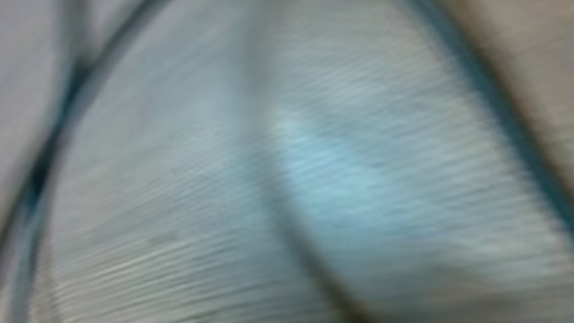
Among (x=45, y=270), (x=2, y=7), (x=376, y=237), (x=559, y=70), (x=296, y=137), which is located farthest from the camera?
(x=2, y=7)

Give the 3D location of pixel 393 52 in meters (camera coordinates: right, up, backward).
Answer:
(0.030, 0.031, -0.153)

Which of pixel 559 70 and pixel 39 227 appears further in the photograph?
pixel 39 227

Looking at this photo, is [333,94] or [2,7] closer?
[333,94]

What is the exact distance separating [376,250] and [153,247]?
11.0 centimetres

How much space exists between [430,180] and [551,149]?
0.111 feet

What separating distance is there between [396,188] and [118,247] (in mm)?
145

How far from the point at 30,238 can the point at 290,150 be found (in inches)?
7.41

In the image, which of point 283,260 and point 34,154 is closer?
point 283,260

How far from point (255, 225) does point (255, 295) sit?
0.081 feet

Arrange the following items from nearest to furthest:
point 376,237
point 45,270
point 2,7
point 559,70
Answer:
point 559,70
point 376,237
point 45,270
point 2,7

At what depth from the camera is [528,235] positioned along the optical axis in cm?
12.5

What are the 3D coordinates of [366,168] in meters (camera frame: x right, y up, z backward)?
(0.024, -0.002, -0.159)

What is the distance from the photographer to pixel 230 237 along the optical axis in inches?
7.85

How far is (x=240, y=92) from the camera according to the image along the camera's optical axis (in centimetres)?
19.5

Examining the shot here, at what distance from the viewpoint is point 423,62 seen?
0.146 meters

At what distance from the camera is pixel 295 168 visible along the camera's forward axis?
7.01 inches

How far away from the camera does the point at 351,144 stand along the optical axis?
0.163 meters

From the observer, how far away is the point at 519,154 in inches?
4.99

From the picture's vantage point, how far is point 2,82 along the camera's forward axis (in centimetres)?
32.4

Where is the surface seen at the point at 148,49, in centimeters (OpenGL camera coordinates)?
(-5.3, 4.4, -23.2)

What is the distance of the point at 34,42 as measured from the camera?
0.298m
